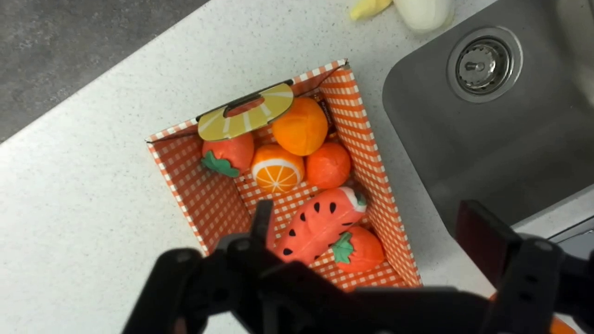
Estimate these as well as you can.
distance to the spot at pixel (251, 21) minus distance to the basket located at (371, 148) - 5.6 cm
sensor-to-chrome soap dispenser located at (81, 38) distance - Not found
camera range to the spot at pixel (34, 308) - 44.6 cm
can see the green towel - No
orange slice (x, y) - (277, 173)
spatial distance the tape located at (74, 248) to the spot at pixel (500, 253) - Tape not found
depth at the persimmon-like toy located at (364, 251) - 38.0 cm
